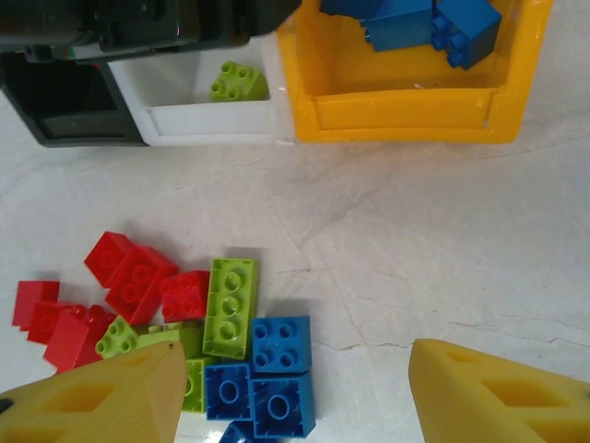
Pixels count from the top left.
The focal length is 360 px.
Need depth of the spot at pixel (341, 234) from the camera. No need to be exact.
235 millimeters.
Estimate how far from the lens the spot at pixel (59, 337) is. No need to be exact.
263 millimeters.
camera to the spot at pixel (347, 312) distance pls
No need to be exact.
224 millimeters.
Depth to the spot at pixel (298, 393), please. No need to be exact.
207 millimeters.
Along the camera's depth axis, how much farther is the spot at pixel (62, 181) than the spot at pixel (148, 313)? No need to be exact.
75 millimeters.
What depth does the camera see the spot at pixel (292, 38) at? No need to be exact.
184 millimeters.
